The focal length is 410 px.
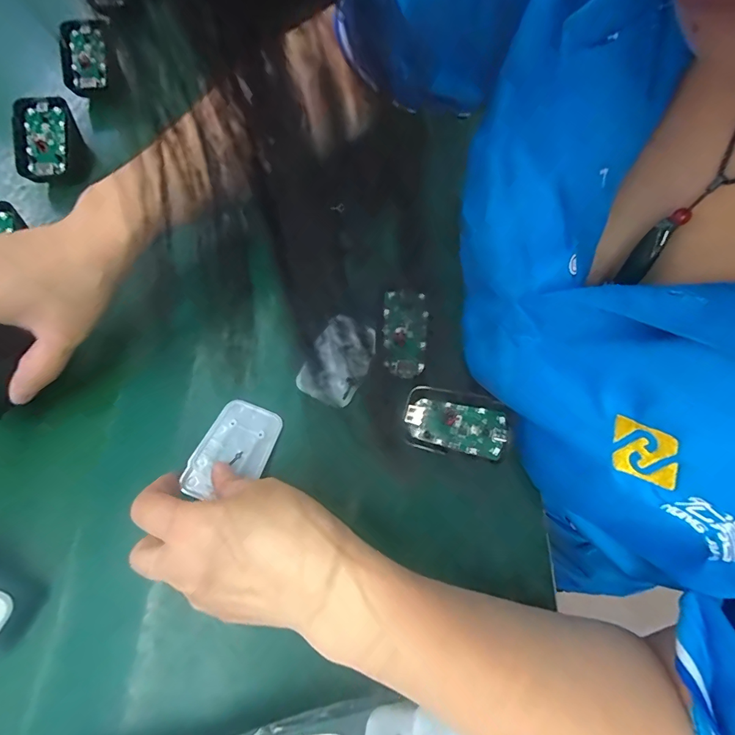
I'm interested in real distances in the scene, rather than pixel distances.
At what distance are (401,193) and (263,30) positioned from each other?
42.1 centimetres

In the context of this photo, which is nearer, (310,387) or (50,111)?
(310,387)

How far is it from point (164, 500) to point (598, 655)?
0.225 meters

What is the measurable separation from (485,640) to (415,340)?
0.183 metres

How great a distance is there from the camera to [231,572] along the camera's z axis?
176mm

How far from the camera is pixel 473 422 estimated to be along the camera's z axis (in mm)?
269

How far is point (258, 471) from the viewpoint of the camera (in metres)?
0.263

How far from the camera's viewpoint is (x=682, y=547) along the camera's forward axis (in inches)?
6.89

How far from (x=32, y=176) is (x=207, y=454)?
11.28 inches

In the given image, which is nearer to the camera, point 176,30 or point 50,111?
point 50,111

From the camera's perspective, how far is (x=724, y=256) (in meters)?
0.140

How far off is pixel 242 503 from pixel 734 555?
19.7 centimetres

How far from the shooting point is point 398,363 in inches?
11.42

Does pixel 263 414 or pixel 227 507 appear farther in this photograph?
pixel 263 414

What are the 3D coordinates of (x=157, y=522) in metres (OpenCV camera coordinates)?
(-0.101, 0.075, 0.192)

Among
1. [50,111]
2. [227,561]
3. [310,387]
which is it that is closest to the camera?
[227,561]

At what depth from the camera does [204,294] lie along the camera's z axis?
0.339 meters

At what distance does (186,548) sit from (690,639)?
21.8cm

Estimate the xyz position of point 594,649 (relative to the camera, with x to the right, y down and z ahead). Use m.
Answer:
(0.111, 0.138, 0.200)

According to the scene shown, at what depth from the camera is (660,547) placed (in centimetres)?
18.6

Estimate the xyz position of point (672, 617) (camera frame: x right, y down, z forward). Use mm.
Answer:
(133, 109, 179)

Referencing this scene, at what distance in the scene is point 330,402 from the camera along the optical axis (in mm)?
294

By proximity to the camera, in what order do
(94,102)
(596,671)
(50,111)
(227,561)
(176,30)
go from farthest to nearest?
(176,30)
(94,102)
(50,111)
(596,671)
(227,561)
